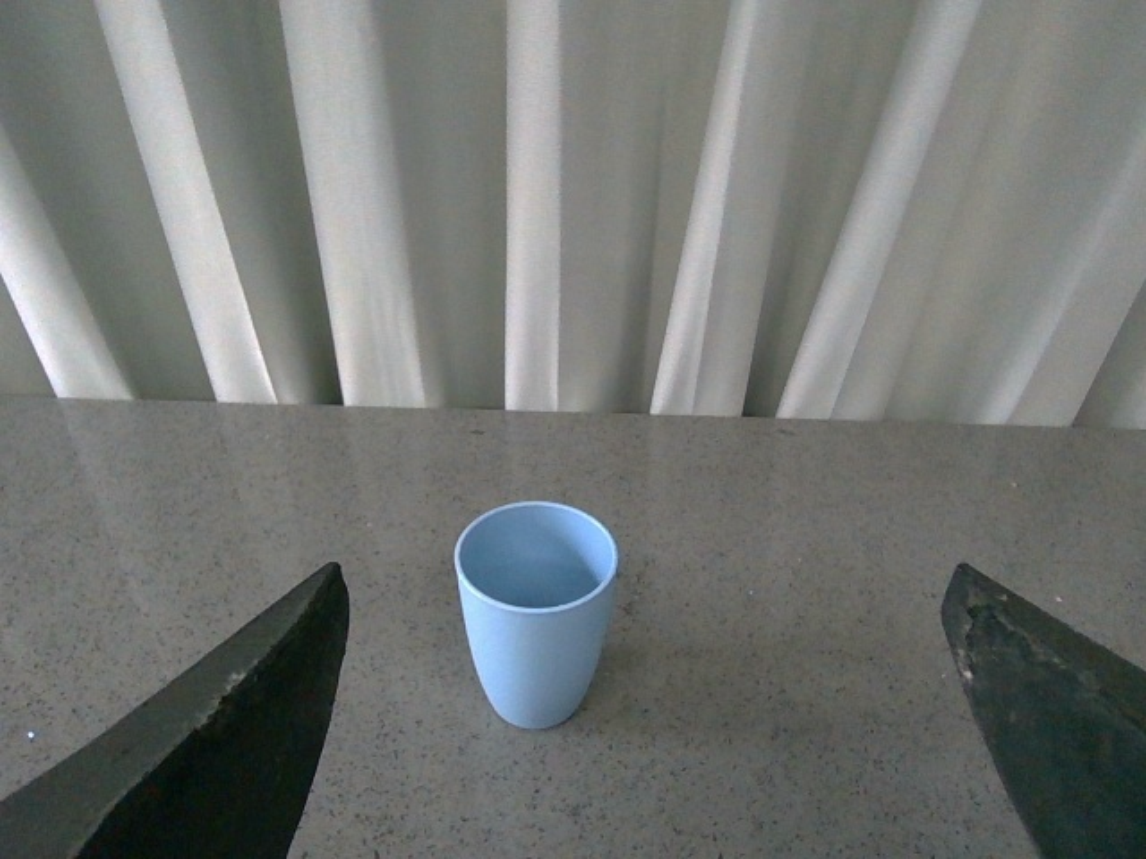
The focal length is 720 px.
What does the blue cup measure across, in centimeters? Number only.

7.0

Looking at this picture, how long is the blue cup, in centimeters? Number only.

11.9

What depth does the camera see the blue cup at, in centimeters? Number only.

31.1

